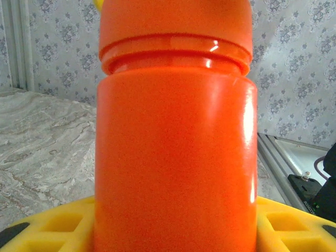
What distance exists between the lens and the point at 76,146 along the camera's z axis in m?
0.396

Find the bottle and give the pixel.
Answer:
(176, 152)

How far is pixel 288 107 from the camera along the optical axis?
2.036ft

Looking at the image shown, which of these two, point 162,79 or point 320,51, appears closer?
point 162,79

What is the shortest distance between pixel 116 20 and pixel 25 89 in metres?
0.712

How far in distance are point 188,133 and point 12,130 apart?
0.464 metres

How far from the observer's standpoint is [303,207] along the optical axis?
0.377m

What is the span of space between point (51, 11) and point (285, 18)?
24.10 inches

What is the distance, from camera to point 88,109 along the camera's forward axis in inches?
21.35

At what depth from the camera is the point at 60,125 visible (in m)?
0.444

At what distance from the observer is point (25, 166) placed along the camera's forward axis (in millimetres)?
321

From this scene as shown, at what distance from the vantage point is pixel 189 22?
1.99 inches

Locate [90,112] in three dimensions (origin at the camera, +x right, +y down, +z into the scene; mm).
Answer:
(-206, -37, 534)

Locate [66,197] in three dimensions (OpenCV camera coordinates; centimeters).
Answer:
(-14.8, 10.0, 28.9)

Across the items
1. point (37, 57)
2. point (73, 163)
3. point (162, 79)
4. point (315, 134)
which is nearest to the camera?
point (162, 79)

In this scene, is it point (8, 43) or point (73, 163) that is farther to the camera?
point (8, 43)

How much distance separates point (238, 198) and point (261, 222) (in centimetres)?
1.7

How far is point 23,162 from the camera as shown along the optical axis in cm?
32.7
